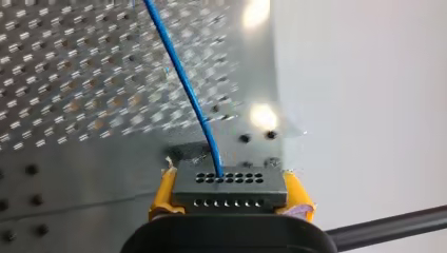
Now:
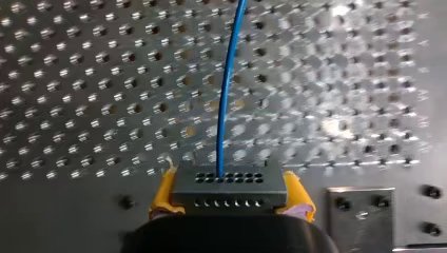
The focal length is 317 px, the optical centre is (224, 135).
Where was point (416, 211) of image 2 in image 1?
[236, 154]
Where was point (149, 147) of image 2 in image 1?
[15, 125]
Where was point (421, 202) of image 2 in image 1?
[239, 147]
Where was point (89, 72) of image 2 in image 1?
out of view
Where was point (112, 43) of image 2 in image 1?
out of view
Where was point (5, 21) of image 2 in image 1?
out of view
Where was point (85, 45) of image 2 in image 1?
out of view
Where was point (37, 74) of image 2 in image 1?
out of view
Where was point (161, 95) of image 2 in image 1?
[21, 81]
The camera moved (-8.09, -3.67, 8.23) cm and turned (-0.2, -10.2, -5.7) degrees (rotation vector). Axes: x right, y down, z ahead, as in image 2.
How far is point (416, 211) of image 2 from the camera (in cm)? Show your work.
Match in image 1: (236, 154)
Lens distortion: small
Without the rotation = (236, 154) rotated by (0.2, 10.2, 5.7) degrees = (291, 157)
Disparity in x = 291 - 416 = -125 px
Pixels from centre = 291 - 224 = 67 px
Depth = (focal length * move right - pixels from centre * move ahead) / disparity = (317 * (-8.09) - 67 * 8.23) / (-125) = (-2564.53 - 551.41) / (-125) = -3115.94 / (-125) = 24.9 cm
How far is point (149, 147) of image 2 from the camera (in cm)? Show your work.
Match in image 1: (15, 125)
Lens distortion: small
Without the rotation = (15, 125) rotated by (0.2, 10.2, 5.7) degrees = (90, 109)
Disparity in x = 90 - 149 = -59 px
Pixels from centre = 90 - 224 = -134 px
Depth = (focal length * move right - pixels from centre * move ahead) / disparity = (317 * (-8.09) - (-134) * 8.23) / (-59) = (-2564.53 - (-1102.82)) / (-59) = -1461.71 / (-59) = 24.8 cm
